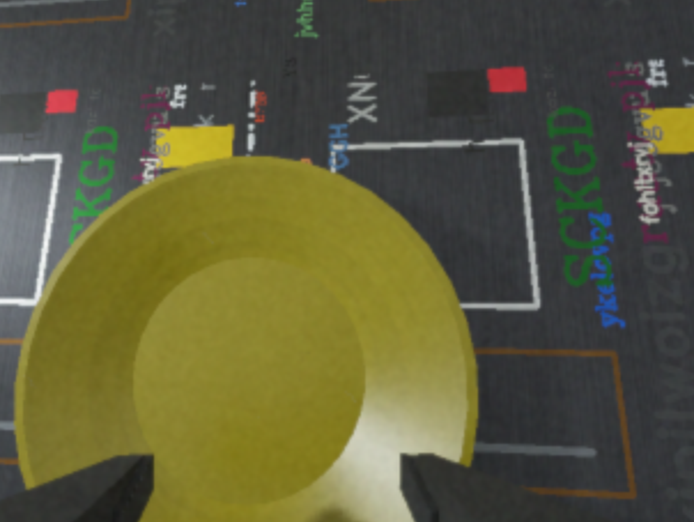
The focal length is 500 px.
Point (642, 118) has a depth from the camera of 189 millimeters.
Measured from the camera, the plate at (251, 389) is 169 millimeters away.
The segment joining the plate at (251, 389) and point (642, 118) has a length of 167 millimeters.
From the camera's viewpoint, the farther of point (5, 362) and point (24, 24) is point (24, 24).
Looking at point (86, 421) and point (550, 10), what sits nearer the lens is point (86, 421).
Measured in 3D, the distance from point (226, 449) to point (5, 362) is 91 millimeters.
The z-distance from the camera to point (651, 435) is 168 millimeters.
